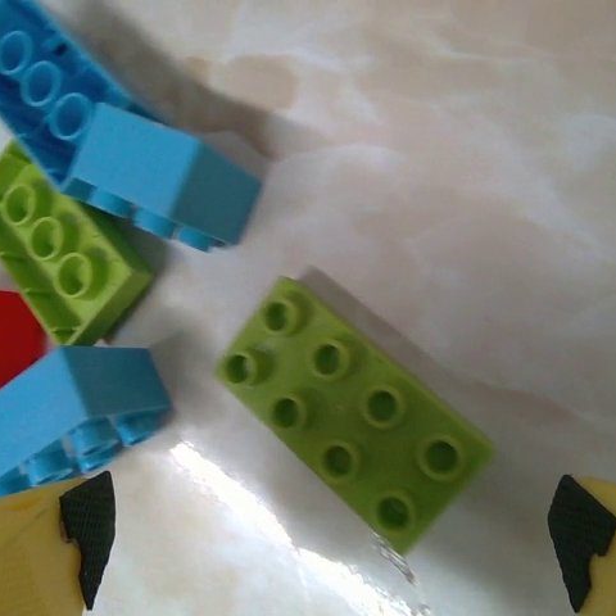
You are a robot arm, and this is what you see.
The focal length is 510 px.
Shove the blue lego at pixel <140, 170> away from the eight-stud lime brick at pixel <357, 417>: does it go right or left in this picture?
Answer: left
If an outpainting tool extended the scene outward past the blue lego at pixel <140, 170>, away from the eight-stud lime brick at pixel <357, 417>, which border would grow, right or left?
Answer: left
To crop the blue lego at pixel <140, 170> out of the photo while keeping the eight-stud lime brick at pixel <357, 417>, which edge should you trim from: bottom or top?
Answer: top
